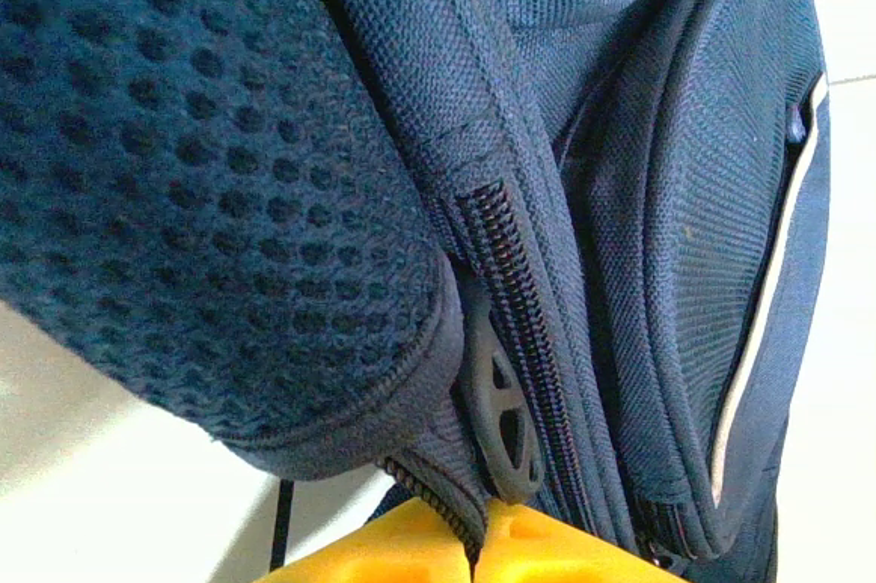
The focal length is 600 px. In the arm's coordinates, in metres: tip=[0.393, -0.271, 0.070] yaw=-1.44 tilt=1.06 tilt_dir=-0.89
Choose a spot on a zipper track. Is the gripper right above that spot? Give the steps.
Zipper track: at (502, 265)
Going straight down, the gripper lands at: (247, 473)
Error right in the picture ≈ -0.009 m (measured parallel to the ground, though from here the point appears right of the landing spot)
Error up in the picture ≈ 0.040 m
Picture right, in the arm's axes = (cos(yaw), sin(yaw)) = (cos(-1.44), sin(-1.44)) = (0.130, -0.991)
Picture up, in the arm's axes = (-sin(yaw), cos(yaw)) = (0.991, 0.130)
Move = error right * picture right + error up * picture up = -0.009 * (0.130, -0.991) + 0.040 * (0.991, 0.130) = (0.038, 0.014) m
Target = tip + move = (0.393, -0.271) + (0.038, 0.014) = (0.431, -0.257) m
Distance to move = sqrt(0.038^2 + 0.014^2) = 0.040 m
Lined up (within 0.02 m)? 0.040 >= 0.02, so no
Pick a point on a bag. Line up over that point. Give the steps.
Bag: at (462, 217)
Going straight down, the gripper lands at: (247, 473)
Error right in the picture ≈ -0.015 m (measured parallel to the ground, though from here the point appears right of the landing spot)
Error up in the picture ≈ 0.046 m
Picture right, in the arm's axes = (cos(yaw), sin(yaw)) = (cos(-1.44), sin(-1.44)) = (0.130, -0.991)
Picture up, in the arm's axes = (-sin(yaw), cos(yaw)) = (0.991, 0.130)
Move = error right * picture right + error up * picture up = -0.015 * (0.130, -0.991) + 0.046 * (0.991, 0.130) = (0.044, 0.021) m
Target = tip + move = (0.393, -0.271) + (0.044, 0.021) = (0.437, -0.250) m
Distance to move = sqrt(0.044^2 + 0.021^2) = 0.049 m
Already lined up (within 0.02 m)? 0.049 >= 0.02, so no
